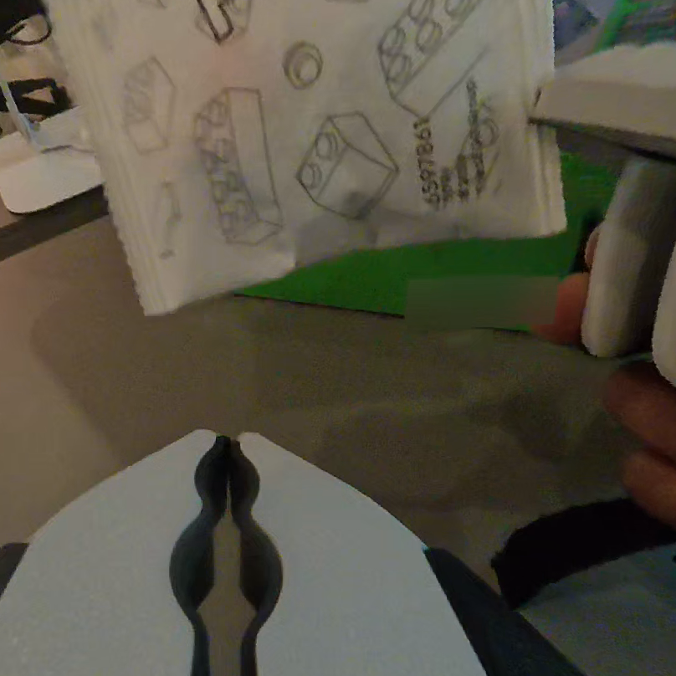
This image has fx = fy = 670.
[INFO] point 367,120 range from camera: 0.139 m
[INFO] viewer distance to the green baseplate at 371,279: 0.364 m
[INFO] camera range to point 0,432: 0.342 m
